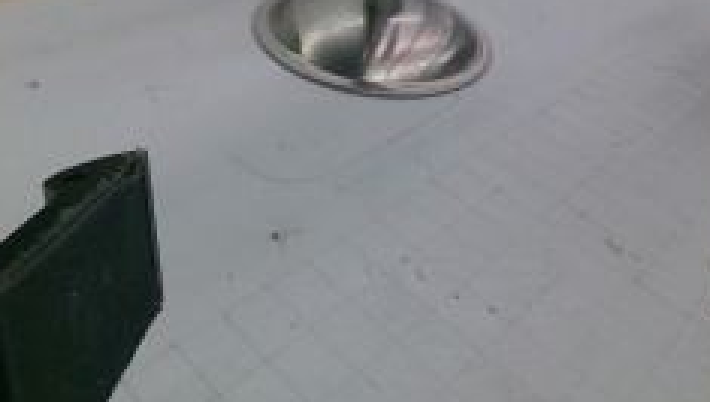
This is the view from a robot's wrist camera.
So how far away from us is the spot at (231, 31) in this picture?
around 0.387m
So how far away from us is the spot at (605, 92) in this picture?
around 0.390m
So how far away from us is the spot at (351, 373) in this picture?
around 0.226m
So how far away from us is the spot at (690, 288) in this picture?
around 0.274m
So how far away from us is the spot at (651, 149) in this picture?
around 0.350m
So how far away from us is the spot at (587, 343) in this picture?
around 0.247m
